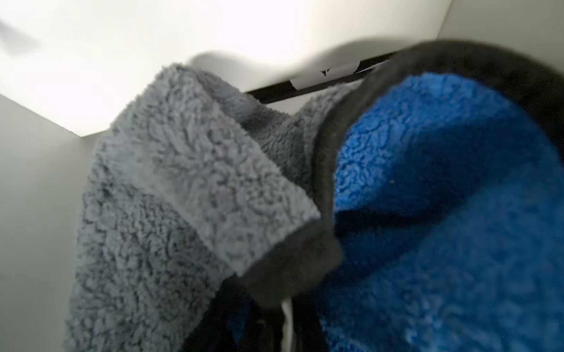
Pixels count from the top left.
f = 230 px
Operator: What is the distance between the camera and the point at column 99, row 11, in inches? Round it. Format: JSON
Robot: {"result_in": 3}
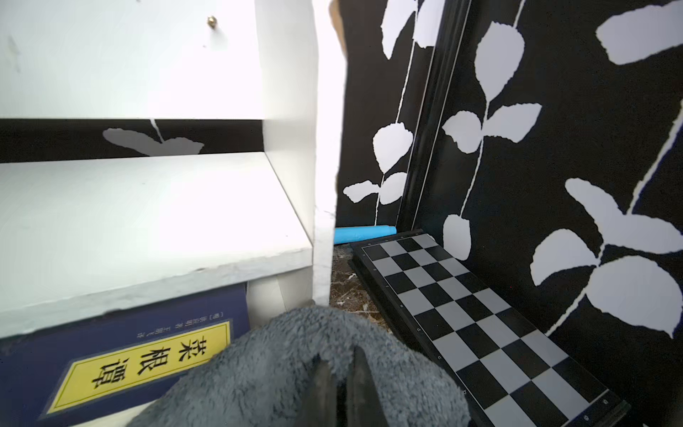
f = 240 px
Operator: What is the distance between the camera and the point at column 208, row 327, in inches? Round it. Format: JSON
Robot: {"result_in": 7}
